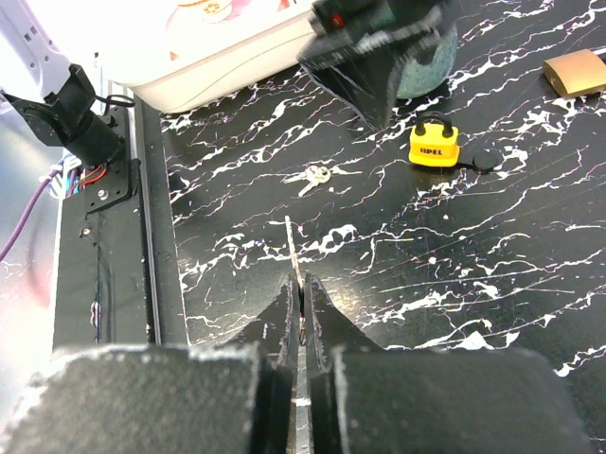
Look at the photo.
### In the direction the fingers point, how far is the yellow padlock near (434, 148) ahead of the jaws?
0.220 metres

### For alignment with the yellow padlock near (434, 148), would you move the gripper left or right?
Right

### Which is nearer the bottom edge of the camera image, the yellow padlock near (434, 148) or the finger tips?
The finger tips

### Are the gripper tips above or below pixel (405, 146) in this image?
Below

